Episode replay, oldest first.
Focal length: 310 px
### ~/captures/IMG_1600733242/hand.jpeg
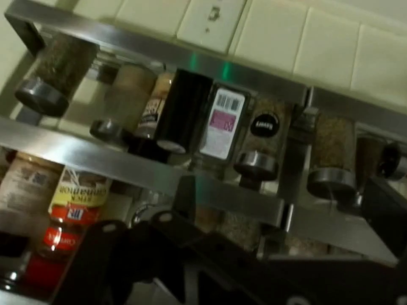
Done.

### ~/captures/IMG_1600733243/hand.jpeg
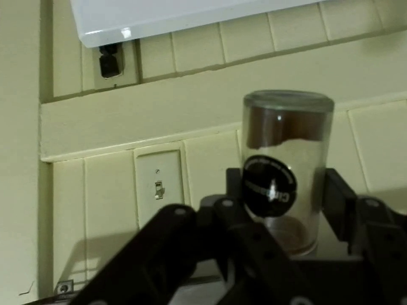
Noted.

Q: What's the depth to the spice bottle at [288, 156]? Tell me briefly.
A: In this image, the depth of the spice bottle at [288, 156] is roughly 13.4 centimeters.
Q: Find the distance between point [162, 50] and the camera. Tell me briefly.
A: The distance between the lens and point [162, 50] is 53.1 centimeters.
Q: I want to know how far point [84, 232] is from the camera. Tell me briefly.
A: The distance between the lens and point [84, 232] is 48.1 centimeters.
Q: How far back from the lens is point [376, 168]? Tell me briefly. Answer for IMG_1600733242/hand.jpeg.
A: Relative to the camera, point [376, 168] sits at a depth of 33.0 centimeters.
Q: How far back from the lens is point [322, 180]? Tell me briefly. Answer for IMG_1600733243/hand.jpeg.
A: Point [322, 180] appears at a camera distance of 14.3 centimeters.
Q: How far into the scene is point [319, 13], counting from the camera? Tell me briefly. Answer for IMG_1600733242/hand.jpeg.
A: The distance between the lens and point [319, 13] is 45.3 centimeters.
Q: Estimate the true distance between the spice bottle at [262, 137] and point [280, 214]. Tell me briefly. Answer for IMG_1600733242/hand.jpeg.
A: The 3D distance between the spice bottle at [262, 137] and point [280, 214] comes to 7.7 centimeters.
